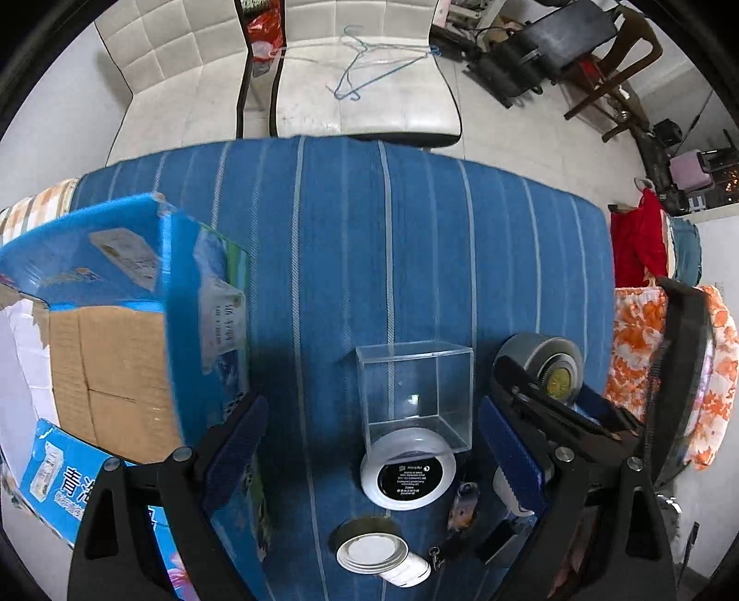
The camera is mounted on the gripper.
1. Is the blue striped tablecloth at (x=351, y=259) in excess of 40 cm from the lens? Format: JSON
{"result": false}
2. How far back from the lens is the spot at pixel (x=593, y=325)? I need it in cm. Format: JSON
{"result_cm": 22.9}
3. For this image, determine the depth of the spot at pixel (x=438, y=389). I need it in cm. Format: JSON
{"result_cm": 20.6}
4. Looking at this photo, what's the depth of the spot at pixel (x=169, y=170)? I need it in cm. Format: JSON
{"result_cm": 17.0}
